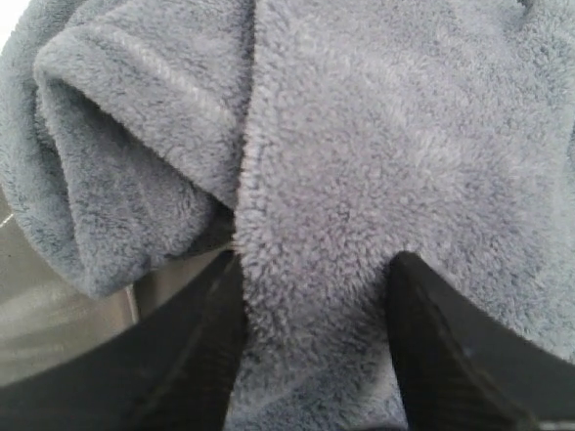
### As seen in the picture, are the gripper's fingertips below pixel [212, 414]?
no

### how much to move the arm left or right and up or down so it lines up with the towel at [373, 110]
right: 1.4cm / up: 4.6cm

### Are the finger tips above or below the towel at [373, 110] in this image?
below

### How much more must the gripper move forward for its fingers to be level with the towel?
2.0cm

